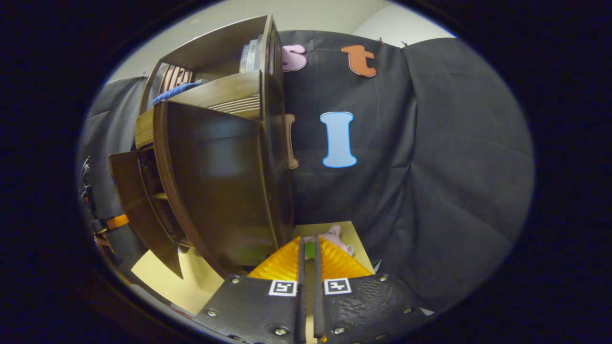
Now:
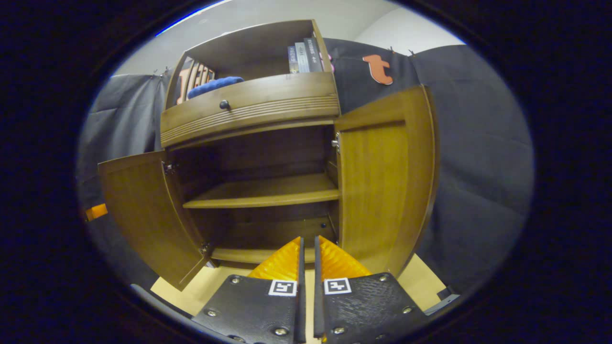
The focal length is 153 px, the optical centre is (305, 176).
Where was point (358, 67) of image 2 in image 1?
[335, 58]
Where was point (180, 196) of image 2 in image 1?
[150, 188]
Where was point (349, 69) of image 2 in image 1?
[323, 60]
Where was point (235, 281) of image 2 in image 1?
on the gripper
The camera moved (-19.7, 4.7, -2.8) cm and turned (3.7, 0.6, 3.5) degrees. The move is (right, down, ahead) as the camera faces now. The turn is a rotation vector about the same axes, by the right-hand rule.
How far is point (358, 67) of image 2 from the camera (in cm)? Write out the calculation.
In image 1: (335, 58)
Lens distortion: too large to triangulate
Estimated depth ≈ 62.9 cm
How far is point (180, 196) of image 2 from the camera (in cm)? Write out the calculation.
In image 1: (150, 188)
Lens distortion: too large to triangulate
Estimated depth ≈ 40.3 cm
